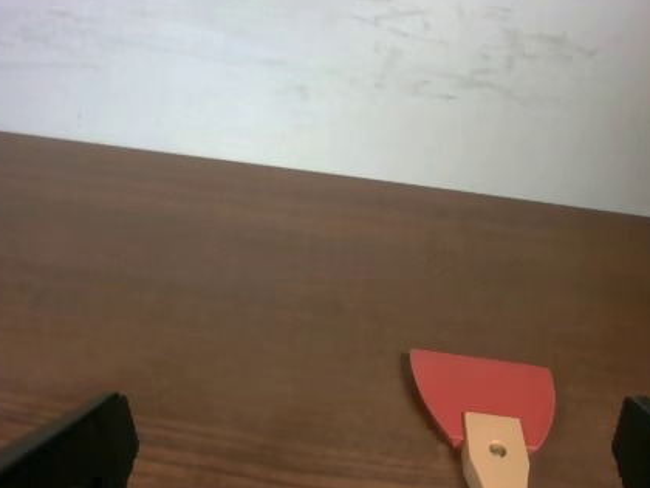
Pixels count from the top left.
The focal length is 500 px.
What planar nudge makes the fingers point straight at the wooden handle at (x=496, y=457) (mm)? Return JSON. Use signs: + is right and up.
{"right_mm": 69, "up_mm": -157}

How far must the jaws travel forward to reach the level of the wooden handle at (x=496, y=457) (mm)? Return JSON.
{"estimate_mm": 130}

